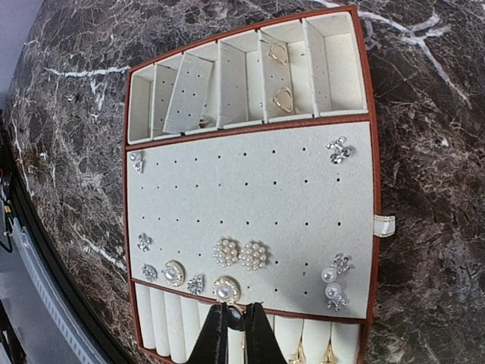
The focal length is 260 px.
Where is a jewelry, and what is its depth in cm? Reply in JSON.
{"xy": [172, 271], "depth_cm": 14.1}
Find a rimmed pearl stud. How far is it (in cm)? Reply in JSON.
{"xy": [226, 291], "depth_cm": 12.5}
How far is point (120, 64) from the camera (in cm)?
20.9
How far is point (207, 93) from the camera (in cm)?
15.2
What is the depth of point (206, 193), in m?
0.135
